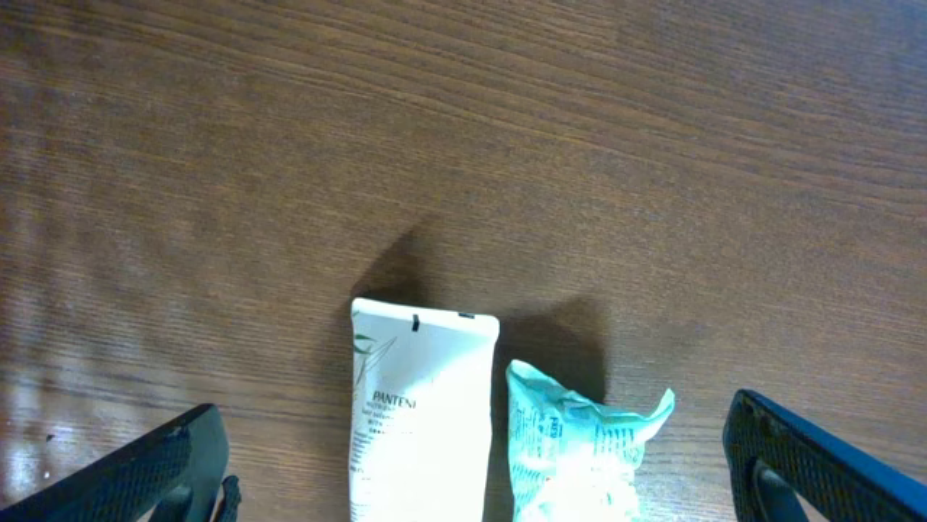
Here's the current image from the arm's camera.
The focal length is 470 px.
you're the gripper. is the pale green pouch less than 5.2 cm from your fingertips? no
How far are the fingers' ends from the tube near (423, 347)? approx. 11.0 cm
